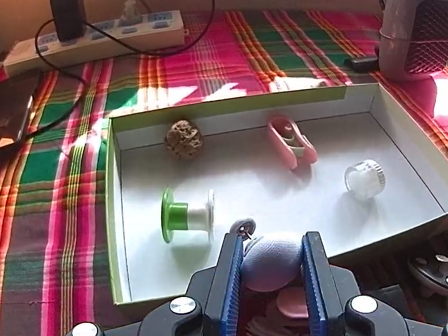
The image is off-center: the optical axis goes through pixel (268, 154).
Determine the 3D coordinates of the pink clip in the camera frame, defined as x right, y down, z forward, and express them in centimetres. -> (1.7, -0.9, 25.1)
Write the position of the walnut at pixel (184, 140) relative to the camera as x, y, z, in centimetres, using the axes x right, y down, z forward. -> (-6.2, -1.4, 22.8)
